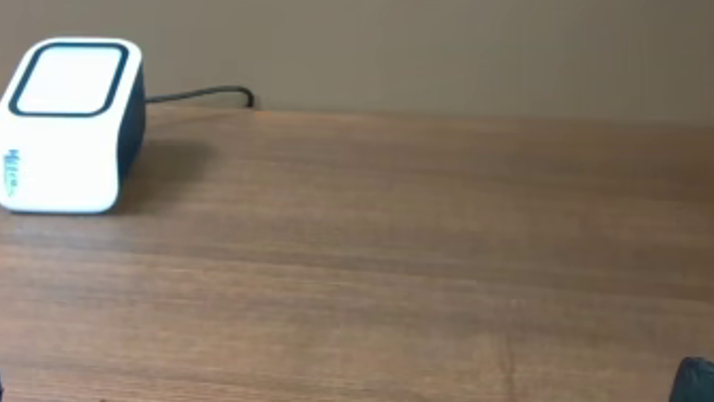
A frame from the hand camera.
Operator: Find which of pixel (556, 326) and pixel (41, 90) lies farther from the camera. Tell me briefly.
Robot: Looks like pixel (41, 90).
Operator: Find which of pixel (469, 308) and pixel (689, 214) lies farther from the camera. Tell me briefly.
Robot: Looks like pixel (689, 214).
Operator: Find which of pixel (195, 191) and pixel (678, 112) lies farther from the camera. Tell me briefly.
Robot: Looks like pixel (678, 112).
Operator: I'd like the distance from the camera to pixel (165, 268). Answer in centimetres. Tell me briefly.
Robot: About 42.2 centimeters.
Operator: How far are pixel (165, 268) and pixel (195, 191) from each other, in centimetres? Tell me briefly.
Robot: Around 9.3 centimeters.
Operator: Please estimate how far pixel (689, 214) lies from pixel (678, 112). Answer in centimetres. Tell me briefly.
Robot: Roughly 16.4 centimeters.
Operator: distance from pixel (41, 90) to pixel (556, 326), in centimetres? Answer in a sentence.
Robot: My estimate is 37.0 centimeters.
